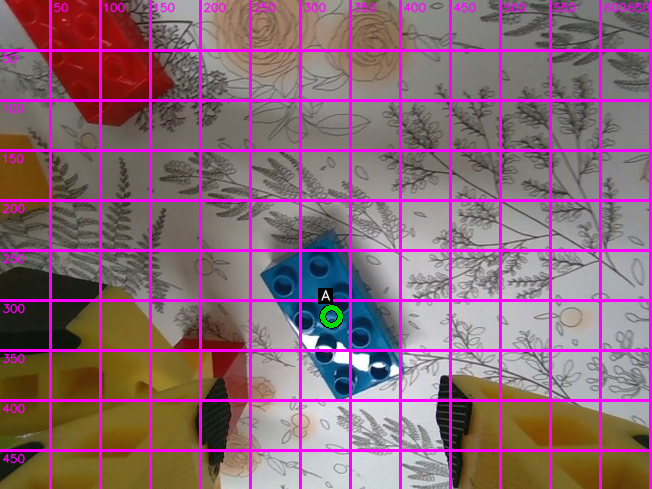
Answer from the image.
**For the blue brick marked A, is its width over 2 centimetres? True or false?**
True.

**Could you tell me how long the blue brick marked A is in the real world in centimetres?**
6.3 centimetres.

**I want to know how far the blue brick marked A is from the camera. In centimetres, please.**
15.7 centimetres.

